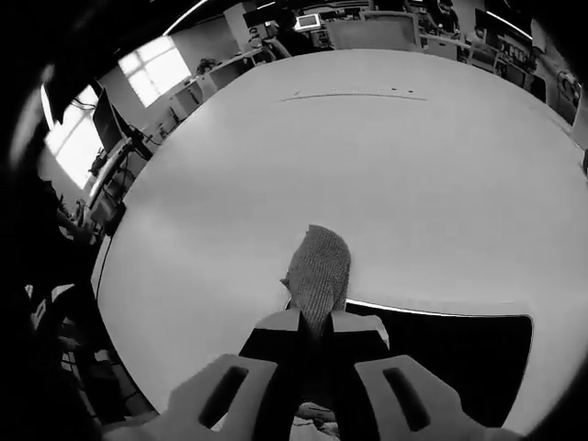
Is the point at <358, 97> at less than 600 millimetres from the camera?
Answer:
yes
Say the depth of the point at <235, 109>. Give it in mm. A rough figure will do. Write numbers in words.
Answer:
three hundred ninety-four millimetres
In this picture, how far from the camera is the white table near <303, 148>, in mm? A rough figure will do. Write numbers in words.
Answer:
two hundred thirty-three millimetres
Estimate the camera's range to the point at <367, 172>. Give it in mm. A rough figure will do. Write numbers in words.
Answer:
one hundred eighty-eight millimetres
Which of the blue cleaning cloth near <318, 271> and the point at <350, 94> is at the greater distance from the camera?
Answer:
the point at <350, 94>
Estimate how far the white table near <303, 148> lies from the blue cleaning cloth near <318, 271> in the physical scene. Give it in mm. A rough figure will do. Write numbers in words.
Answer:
one hundred seventy-eight millimetres
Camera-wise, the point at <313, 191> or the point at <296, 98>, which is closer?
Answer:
the point at <313, 191>
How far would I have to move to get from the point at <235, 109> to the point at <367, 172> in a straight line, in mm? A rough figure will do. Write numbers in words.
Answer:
three hundred eighty-five millimetres
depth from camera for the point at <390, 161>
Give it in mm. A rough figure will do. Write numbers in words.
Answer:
one hundred eighty-eight millimetres
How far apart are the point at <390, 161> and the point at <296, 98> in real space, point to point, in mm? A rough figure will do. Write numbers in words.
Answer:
two hundred fifty-seven millimetres
